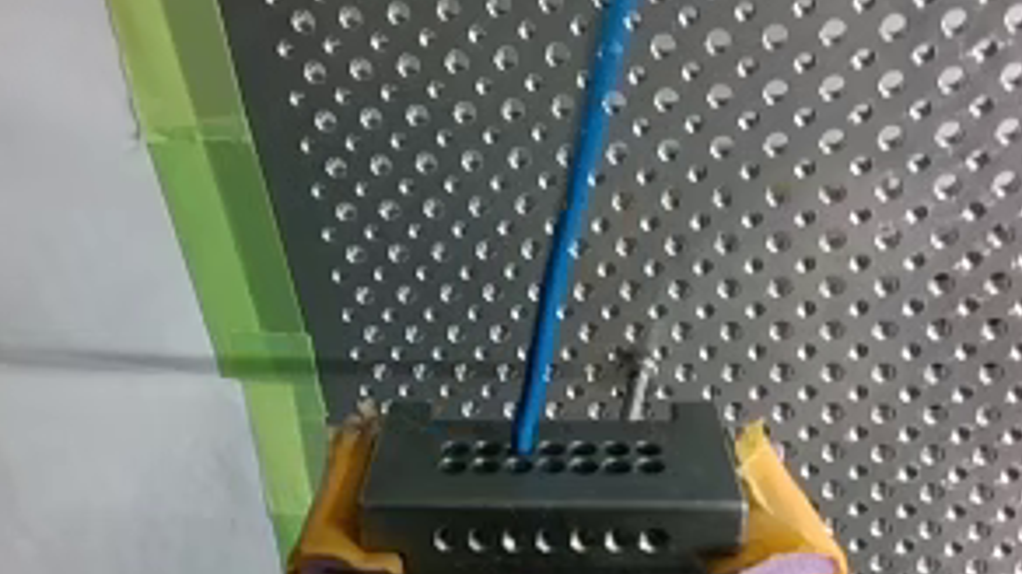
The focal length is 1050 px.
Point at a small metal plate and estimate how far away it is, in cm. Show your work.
Location: (621, 502)
Edges: (362, 490), (740, 490)
Apparent size = 740 - 362 = 378 px
Physical size ~ 4.1 cm
Distance from the camera = focal length * physical size / apparent size = 1050 * 4.1 / 378 = 11.4 cm
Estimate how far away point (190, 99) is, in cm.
44.1
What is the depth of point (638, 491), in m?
0.114
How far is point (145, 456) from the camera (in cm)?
55.0
